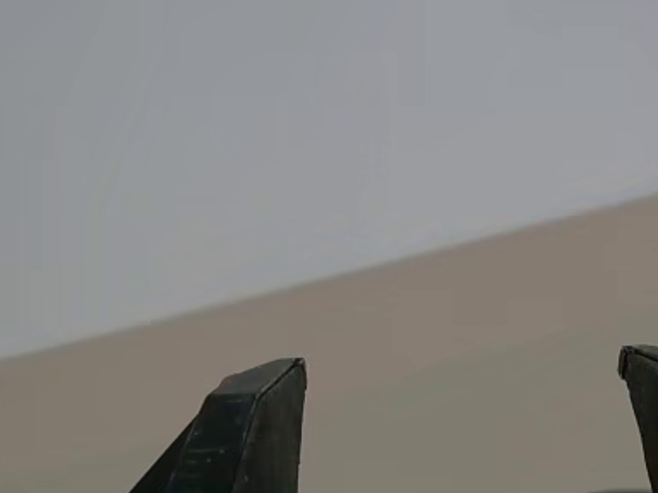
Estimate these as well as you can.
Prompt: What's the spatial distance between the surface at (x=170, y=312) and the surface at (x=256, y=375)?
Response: approx. 52 centimetres

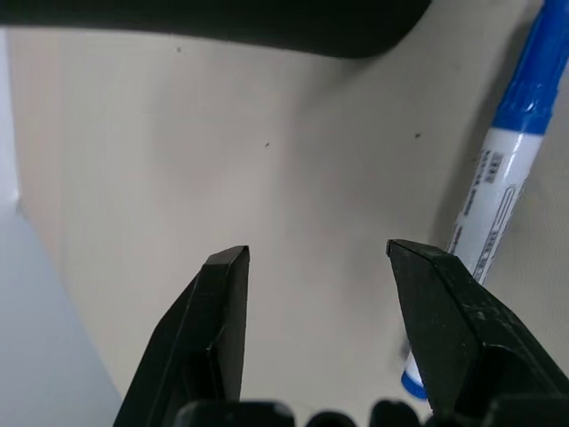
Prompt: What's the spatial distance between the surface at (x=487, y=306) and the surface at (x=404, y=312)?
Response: approx. 3 centimetres

